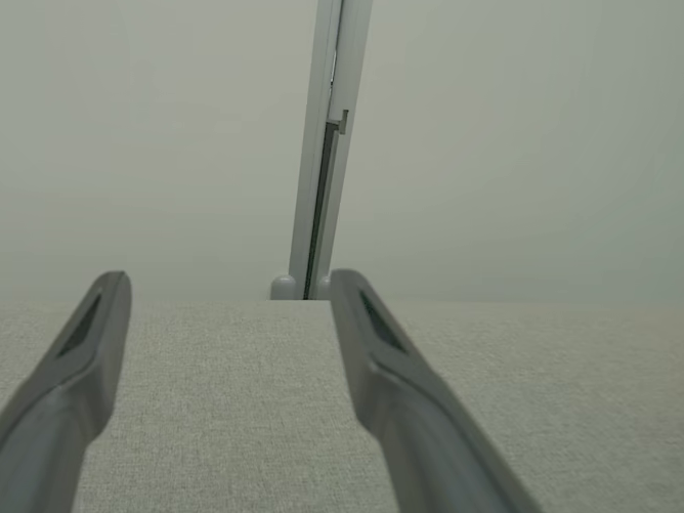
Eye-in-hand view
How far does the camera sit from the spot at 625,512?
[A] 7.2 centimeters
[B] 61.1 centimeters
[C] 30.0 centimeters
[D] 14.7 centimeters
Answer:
C
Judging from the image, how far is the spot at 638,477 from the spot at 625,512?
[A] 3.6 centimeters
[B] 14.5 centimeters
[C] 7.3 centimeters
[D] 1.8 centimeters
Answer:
A
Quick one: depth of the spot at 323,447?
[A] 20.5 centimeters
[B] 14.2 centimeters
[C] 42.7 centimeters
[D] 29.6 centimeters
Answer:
D
